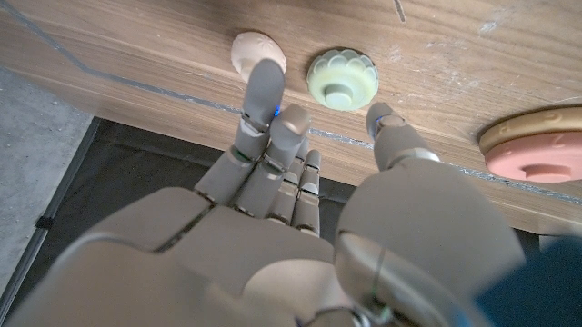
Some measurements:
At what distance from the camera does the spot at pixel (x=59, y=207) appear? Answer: 49.6 centimetres.
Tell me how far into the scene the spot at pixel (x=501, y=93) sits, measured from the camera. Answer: 16.5 centimetres.
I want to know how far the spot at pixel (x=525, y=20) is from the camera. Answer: 11.6 centimetres.
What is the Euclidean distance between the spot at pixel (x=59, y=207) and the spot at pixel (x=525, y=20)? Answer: 81.6 centimetres.
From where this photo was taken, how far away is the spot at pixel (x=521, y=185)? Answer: 31.7 centimetres.
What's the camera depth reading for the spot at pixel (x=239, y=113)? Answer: 31.3 centimetres.
